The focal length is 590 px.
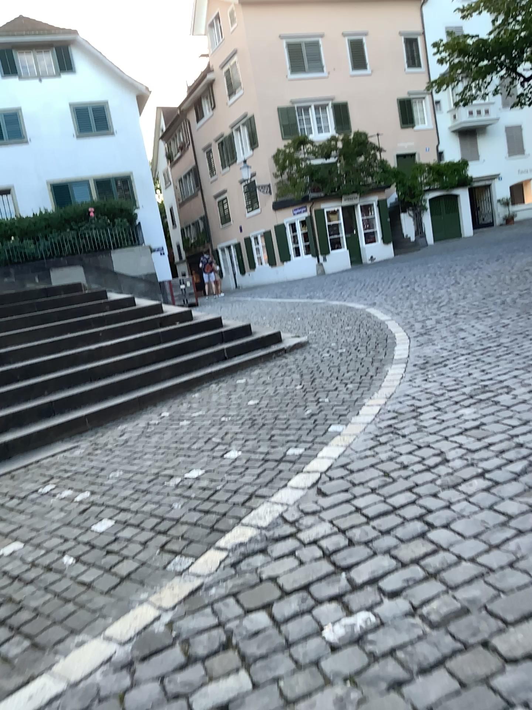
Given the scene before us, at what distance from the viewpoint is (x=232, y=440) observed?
167 inches

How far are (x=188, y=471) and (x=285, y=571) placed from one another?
145cm

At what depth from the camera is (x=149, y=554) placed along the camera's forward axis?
275 centimetres

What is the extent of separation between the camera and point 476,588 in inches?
79.9

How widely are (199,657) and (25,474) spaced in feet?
8.66

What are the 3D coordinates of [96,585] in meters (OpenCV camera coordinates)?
(-0.73, 1.03, 2.56)

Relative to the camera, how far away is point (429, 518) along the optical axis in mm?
2584

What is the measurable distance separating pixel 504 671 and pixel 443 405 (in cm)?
256

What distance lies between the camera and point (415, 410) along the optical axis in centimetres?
411

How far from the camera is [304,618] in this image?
6.82 ft

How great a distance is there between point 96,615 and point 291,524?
95 cm

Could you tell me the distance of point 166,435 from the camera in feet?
15.2

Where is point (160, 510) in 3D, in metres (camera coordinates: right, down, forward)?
(-0.56, 0.88, 3.20)

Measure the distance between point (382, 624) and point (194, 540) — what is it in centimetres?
113

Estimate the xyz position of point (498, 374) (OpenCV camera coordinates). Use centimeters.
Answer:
(179, 21, 452)

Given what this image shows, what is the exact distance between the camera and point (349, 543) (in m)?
2.52

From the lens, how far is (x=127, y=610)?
7.70 feet
